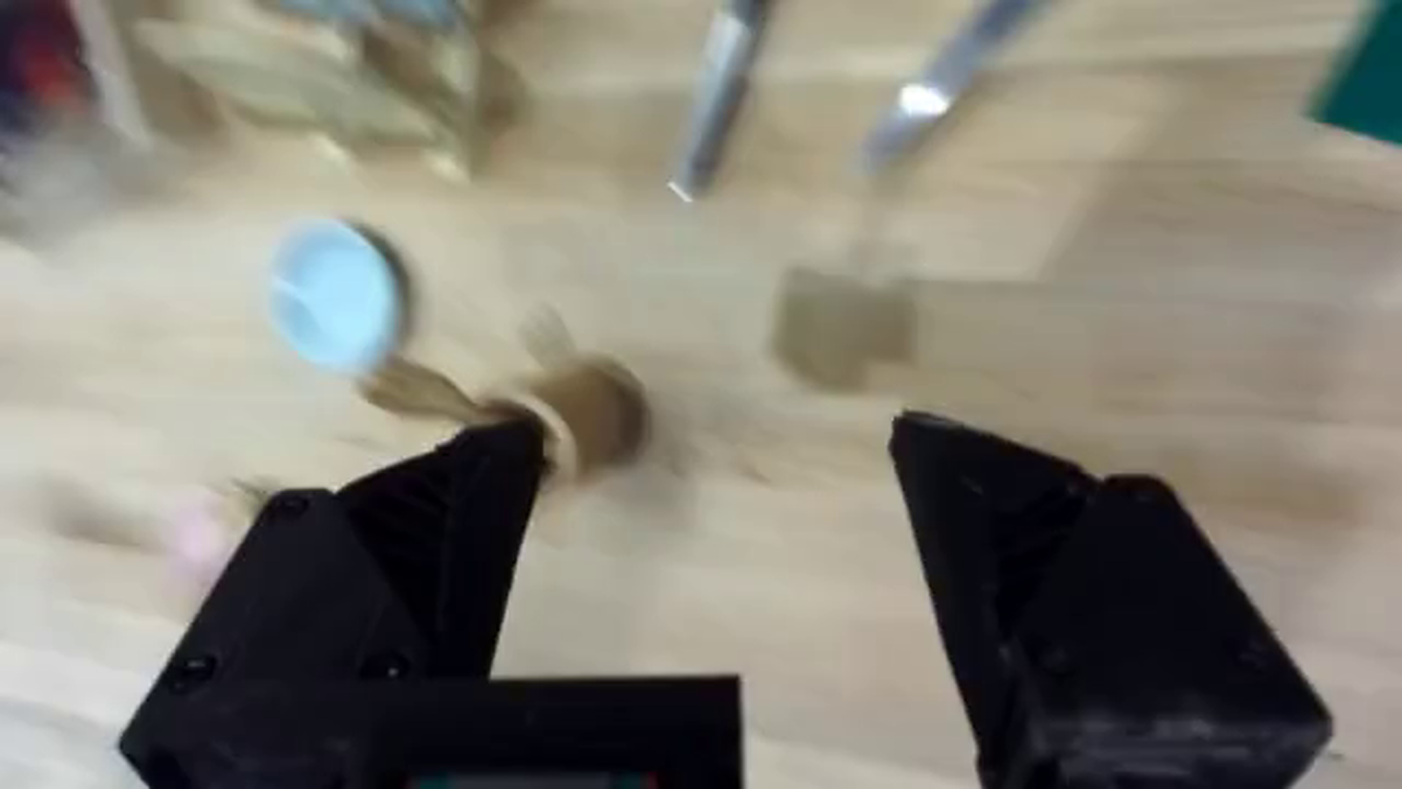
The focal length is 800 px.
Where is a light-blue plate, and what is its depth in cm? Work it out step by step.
Location: (338, 296)
Endpoints: (337, 222), (337, 371)
Size in pixels = 371 - 222 = 149 px
Real size ~ 7.9 cm
Depth = focal length * real size / size in pixels = 800 * 7.9 / 149 = 42.4 cm
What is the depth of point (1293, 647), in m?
0.32
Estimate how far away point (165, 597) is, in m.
0.52
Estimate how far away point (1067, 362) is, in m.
0.32
